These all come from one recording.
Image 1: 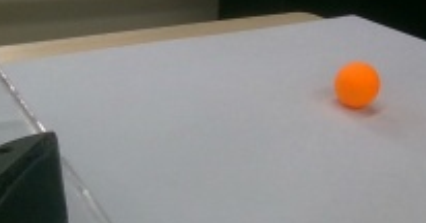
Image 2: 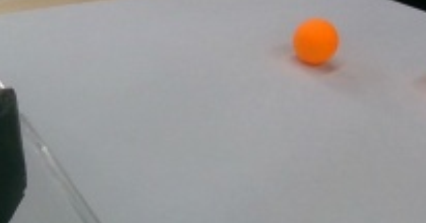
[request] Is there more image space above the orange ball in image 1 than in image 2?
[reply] yes
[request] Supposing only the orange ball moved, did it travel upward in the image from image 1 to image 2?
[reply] yes
